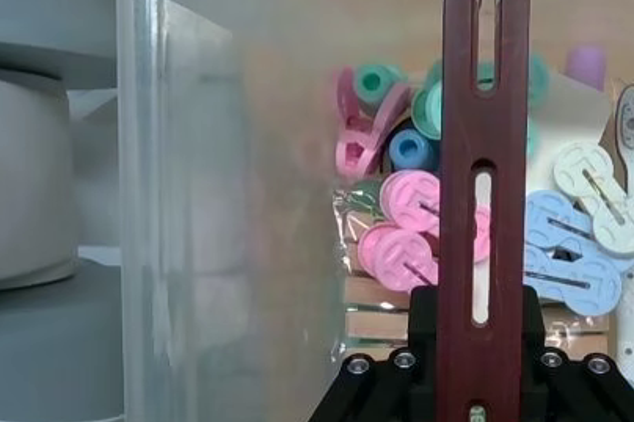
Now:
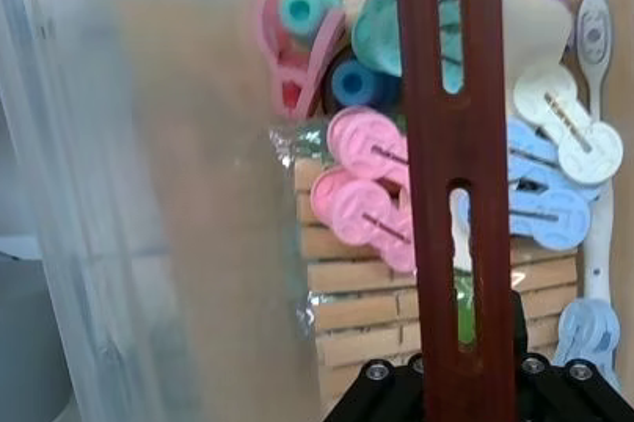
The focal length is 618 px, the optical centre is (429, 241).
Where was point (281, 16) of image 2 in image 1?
[354, 85]
